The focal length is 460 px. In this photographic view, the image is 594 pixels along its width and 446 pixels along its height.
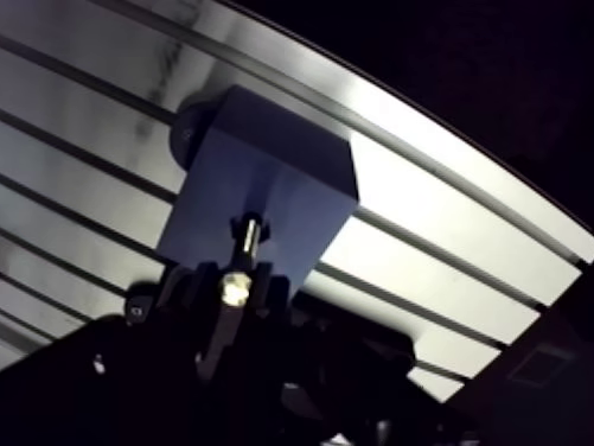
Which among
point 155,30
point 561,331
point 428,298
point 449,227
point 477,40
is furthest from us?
point 561,331

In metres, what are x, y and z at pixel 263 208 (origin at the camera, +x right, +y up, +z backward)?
(-0.015, 0.007, -0.207)

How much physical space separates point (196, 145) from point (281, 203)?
7.9 centimetres

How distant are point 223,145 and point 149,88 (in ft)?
0.29

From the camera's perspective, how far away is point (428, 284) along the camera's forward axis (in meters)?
0.32

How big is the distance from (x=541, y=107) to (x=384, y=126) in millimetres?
1141

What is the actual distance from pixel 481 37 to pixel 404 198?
38.86 inches

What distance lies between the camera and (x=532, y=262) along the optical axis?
303 millimetres

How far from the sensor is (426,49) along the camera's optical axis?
3.518 feet

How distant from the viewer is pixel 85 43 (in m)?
0.23

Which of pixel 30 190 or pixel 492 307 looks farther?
pixel 492 307

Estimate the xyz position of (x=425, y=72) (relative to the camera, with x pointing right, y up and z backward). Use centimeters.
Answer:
(33.1, 39.5, -111.2)

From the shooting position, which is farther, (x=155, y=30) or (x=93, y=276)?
(x=93, y=276)

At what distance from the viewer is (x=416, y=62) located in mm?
1096

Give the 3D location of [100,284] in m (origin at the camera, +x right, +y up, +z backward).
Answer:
(-0.155, -0.047, -0.332)

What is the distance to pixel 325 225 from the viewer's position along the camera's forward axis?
8.30 inches

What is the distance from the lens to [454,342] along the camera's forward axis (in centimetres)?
34.9

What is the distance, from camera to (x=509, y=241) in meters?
0.29

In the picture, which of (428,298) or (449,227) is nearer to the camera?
(449,227)

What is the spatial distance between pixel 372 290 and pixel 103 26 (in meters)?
0.25

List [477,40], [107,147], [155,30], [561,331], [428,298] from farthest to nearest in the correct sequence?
[561,331]
[477,40]
[428,298]
[107,147]
[155,30]

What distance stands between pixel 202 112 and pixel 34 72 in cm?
11.7

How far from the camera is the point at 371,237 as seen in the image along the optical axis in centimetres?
29.6
